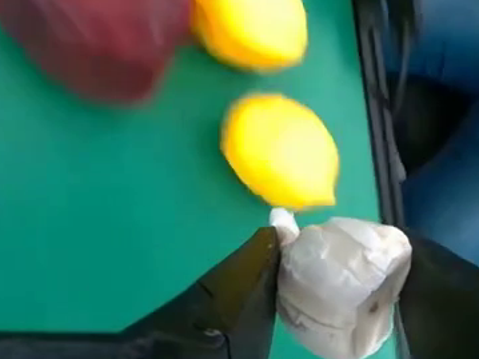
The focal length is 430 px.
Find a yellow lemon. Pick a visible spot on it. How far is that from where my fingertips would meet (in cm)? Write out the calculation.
Where the fingertips would meet: at (325, 248), depth ≈ 11.0 cm
Yellow lemon: at (279, 150), depth ≈ 21.1 cm
Ahead = object depth - fingertip depth = 21.1 - 11.0 = 10.1 cm
Right of the fingertips ≈ -1.3 cm
Down from the fingertips ≈ -3.0 cm
Distance = sqrt(ahead^2 + right^2 + down^2) = sqrt(10.1^2 + (-1.3)^2 + (-3.0)^2) = 10.6 cm
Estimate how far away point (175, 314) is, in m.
0.06
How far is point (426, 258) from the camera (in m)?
0.09
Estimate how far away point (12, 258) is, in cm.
17.4
